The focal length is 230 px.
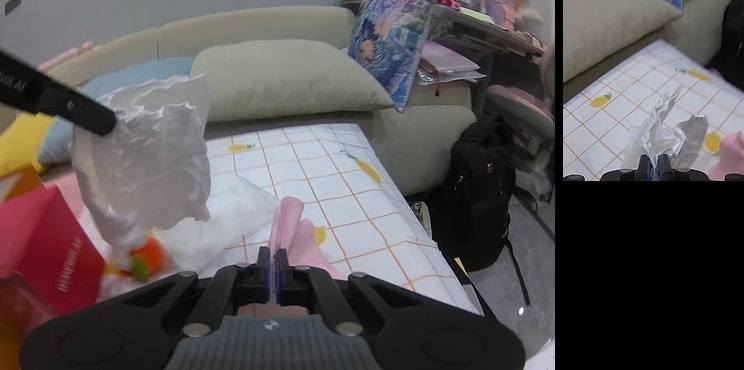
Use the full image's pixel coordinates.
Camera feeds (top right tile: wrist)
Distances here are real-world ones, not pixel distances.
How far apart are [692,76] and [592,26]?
0.795 feet

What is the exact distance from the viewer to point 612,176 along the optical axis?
9.6cm

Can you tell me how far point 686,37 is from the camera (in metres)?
0.733

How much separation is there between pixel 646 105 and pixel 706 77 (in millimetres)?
152

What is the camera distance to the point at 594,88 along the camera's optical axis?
48.7 cm

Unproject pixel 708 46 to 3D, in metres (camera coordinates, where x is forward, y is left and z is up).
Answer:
(0.839, -0.201, 0.162)

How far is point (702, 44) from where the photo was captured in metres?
0.804

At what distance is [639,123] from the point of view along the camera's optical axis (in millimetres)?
409

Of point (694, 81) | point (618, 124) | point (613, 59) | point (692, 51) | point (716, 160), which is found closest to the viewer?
point (716, 160)

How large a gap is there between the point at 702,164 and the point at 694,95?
14.8 cm

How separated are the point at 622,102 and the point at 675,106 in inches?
4.06

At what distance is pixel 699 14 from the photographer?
2.514 ft

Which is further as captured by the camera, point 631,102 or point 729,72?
point 729,72

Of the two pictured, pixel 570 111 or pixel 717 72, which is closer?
pixel 570 111

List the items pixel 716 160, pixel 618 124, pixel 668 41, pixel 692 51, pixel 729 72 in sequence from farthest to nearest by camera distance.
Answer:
pixel 729 72 > pixel 692 51 > pixel 668 41 > pixel 618 124 > pixel 716 160

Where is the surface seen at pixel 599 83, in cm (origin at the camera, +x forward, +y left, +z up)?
(49.7, 11.7, 1.6)

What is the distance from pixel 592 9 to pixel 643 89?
0.798 ft

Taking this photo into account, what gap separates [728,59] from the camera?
0.876 metres

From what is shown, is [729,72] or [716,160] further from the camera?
[729,72]

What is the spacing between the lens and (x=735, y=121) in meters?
0.392

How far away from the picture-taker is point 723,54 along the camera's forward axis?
907 mm

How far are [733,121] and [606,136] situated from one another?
0.223 m

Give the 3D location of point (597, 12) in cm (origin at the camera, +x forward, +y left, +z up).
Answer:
(52.8, 13.4, 18.7)
